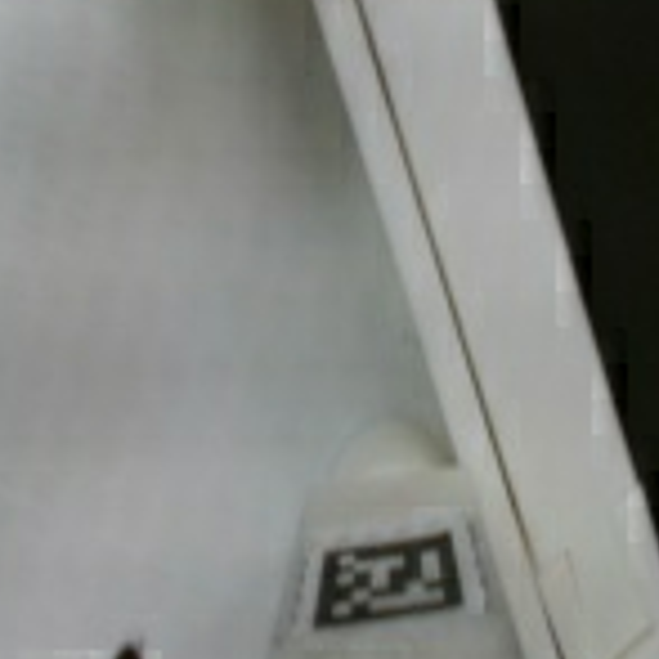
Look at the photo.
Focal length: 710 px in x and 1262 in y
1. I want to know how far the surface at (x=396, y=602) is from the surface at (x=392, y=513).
Close to 2.6 cm.
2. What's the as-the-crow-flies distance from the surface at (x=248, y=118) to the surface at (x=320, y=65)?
Around 1.7 cm.
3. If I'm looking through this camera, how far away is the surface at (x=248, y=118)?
Roughly 15.4 cm from the viewpoint.
